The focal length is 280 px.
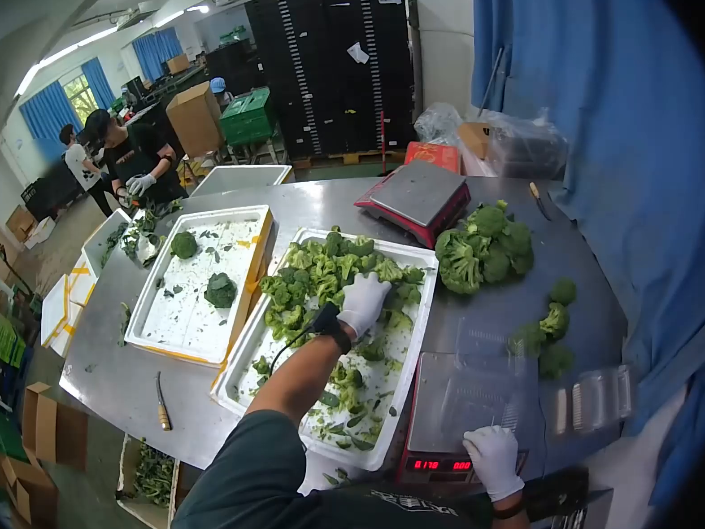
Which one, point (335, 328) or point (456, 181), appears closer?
point (335, 328)

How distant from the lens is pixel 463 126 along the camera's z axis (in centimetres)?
146.0

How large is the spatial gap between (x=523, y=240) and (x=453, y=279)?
0.238 m

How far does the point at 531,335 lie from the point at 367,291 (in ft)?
1.424

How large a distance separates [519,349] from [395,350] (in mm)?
308

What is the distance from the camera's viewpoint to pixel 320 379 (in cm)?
43.5

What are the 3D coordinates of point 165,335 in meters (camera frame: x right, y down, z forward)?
(-0.604, 0.239, 0.728)

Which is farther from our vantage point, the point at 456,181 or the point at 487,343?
the point at 456,181

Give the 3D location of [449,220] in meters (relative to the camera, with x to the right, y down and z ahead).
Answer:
(0.333, -0.148, 0.892)

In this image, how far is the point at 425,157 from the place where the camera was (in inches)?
55.68

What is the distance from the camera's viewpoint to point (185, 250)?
883mm

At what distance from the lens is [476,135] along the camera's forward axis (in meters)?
1.279

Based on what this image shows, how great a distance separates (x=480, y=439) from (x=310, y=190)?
3.377ft

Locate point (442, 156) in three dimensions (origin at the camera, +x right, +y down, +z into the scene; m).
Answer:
(0.513, -0.594, 1.403)

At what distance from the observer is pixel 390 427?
0.523 metres

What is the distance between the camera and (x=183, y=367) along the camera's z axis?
2.225 ft

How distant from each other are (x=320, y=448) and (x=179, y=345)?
0.533 m

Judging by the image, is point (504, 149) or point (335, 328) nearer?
point (335, 328)

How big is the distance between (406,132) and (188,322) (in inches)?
89.54

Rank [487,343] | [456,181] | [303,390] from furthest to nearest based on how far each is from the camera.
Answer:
[456,181], [487,343], [303,390]

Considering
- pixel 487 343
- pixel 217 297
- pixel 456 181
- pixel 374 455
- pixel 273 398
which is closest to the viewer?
pixel 273 398

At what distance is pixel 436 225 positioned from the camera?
2.736 feet

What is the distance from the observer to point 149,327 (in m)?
0.752
